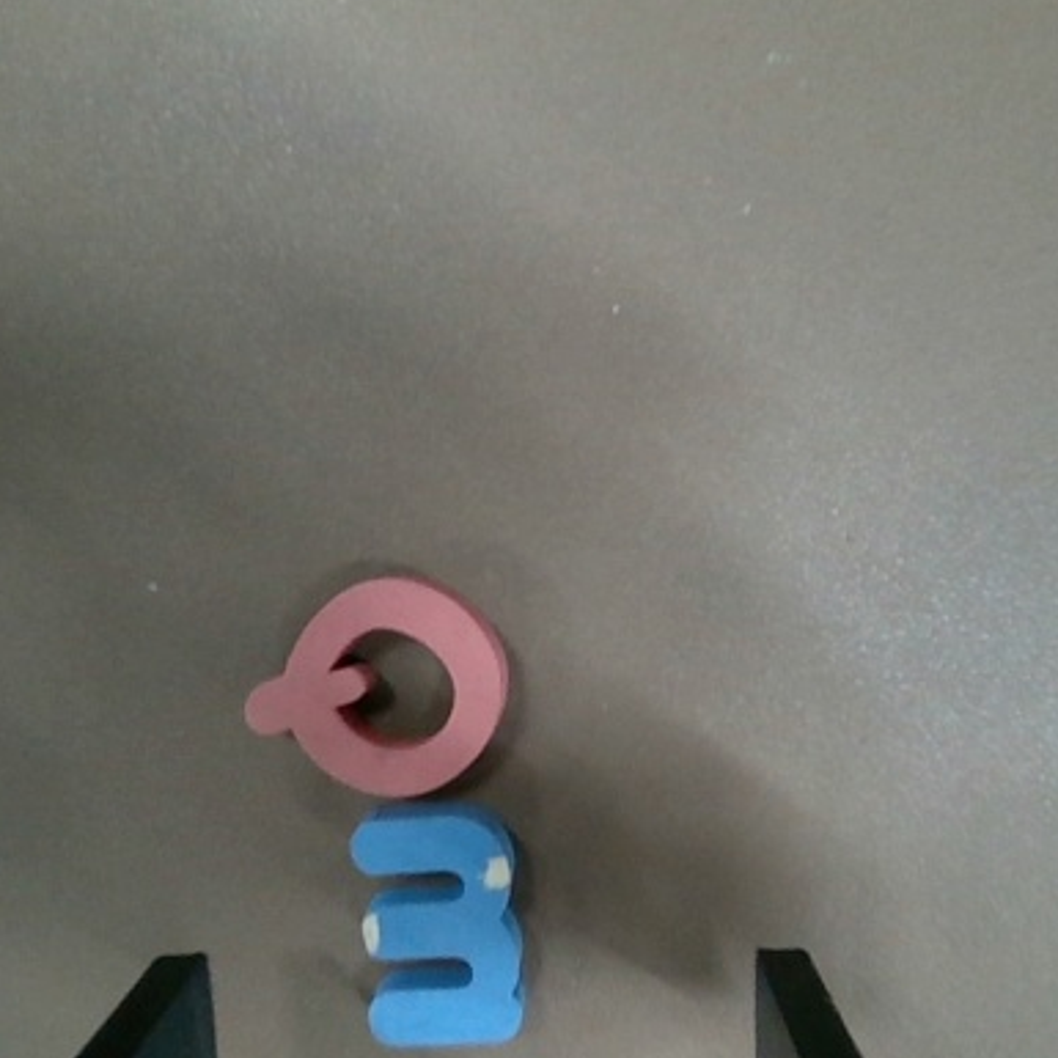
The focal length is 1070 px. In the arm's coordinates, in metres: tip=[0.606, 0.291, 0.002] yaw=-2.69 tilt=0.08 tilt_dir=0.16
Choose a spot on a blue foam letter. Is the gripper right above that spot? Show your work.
Blue foam letter: pixel (465, 1004)
Spot straight below the gripper: (483, 984)
Gap right in the picture ≈ -0.002 m
Gap up in the picture ≈ -0.002 m
Picture right, in the arm's axes = (cos(yaw), sin(yaw)) = (cos(-2.69), sin(-2.69)) = (-0.900, -0.436)
Picture up, in the arm's axes = (-sin(yaw), cos(yaw)) = (0.436, -0.900)
Move = gap right × picture right + gap up × picture up = -0.002 × (-0.900, -0.436) + (-0.002) × (0.436, -0.900) = (0.001, 0.003) m
Goal = tip + move = (0.606, 0.291) + (0.001, 0.003) = (0.607, 0.294) m
Length of the move = √(0.001² + 0.003²) = 0.003 m
Lined up (within 0.02 m)? 0.003 < 0.02, so yes
